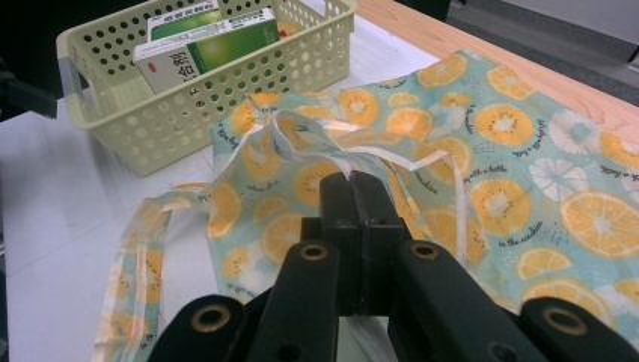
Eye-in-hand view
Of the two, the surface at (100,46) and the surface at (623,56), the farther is the surface at (623,56).
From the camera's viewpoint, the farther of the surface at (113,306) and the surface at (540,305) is the surface at (113,306).
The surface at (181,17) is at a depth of 37 cm.
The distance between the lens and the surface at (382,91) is 36 cm.
